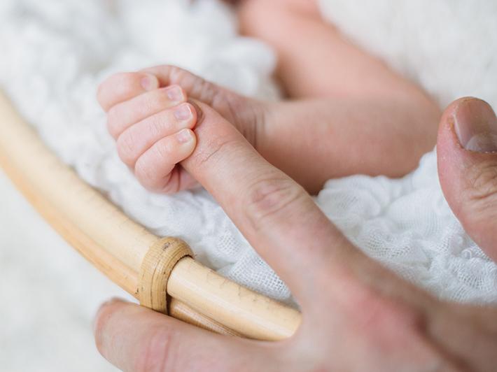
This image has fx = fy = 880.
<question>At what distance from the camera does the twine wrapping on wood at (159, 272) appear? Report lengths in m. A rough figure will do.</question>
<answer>0.31 metres.</answer>
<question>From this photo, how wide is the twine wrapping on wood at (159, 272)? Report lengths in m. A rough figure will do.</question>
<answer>0.01 metres.</answer>
